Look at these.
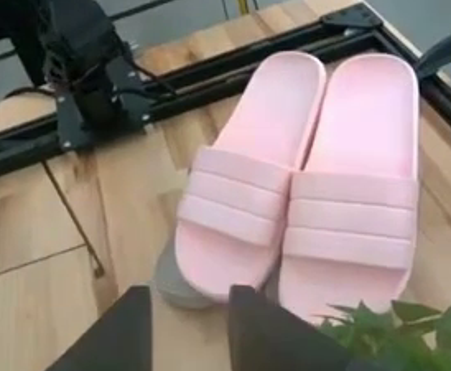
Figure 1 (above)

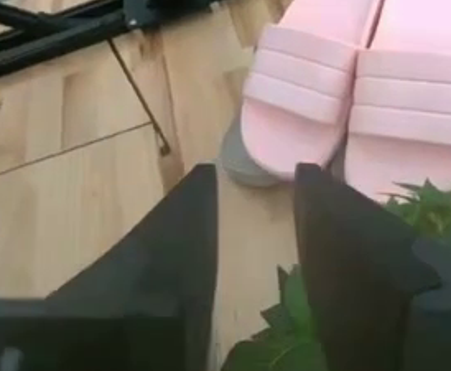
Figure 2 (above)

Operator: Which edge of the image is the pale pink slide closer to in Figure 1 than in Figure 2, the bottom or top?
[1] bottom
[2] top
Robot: 1
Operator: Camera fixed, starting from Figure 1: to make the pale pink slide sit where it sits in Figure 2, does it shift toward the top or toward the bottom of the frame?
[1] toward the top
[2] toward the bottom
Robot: 1
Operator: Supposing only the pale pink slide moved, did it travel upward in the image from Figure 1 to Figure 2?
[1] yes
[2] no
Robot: 1
